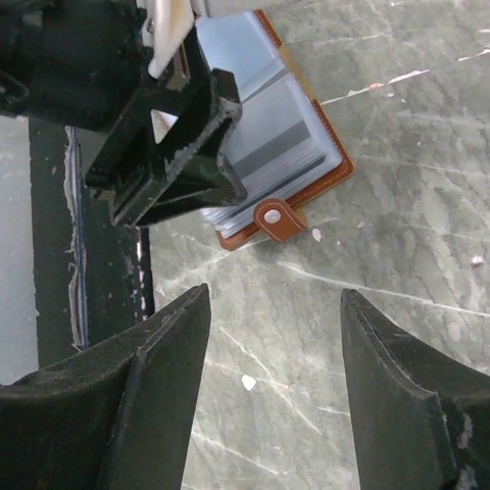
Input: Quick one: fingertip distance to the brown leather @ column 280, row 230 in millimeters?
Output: about 119 mm
